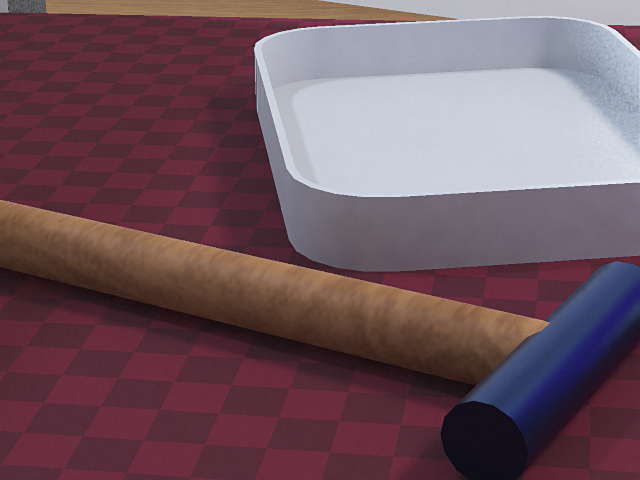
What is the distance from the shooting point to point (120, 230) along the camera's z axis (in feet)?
1.811

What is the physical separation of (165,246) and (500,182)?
0.574 ft

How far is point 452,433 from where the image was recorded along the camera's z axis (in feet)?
1.431

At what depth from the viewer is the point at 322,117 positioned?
73.9cm

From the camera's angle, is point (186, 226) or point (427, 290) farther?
point (186, 226)

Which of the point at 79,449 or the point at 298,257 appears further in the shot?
the point at 298,257

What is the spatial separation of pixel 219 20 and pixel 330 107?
0.195 meters

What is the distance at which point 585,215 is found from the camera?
22.68 inches

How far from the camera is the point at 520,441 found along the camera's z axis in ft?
1.394

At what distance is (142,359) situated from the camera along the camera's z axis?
1.686 feet

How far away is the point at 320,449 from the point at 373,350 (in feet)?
0.164

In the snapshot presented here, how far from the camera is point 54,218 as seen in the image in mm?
564

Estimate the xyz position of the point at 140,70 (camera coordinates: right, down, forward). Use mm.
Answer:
(-96, -91, 830)

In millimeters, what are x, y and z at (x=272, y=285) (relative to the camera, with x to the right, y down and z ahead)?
(-16, 15, 513)

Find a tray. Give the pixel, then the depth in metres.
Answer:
(453, 137), 0.707 metres

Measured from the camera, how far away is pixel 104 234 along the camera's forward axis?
0.551 meters

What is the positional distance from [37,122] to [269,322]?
0.278m

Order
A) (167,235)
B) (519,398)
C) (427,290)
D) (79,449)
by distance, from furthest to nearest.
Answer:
(167,235)
(427,290)
(79,449)
(519,398)
